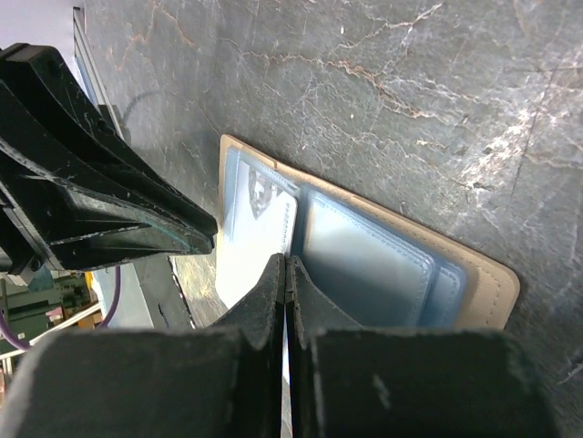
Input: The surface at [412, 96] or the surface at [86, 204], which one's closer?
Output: The surface at [412, 96].
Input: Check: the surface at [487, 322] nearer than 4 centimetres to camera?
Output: No.
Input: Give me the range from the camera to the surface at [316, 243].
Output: Around 14.1 centimetres.
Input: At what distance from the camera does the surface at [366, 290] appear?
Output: Around 12.3 centimetres.
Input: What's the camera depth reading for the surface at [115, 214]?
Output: Around 18.3 centimetres.
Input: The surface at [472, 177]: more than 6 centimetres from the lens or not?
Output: Yes.
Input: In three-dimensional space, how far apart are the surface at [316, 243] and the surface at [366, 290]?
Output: Around 2.9 centimetres.
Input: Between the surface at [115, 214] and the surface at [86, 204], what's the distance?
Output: Around 1.5 centimetres.
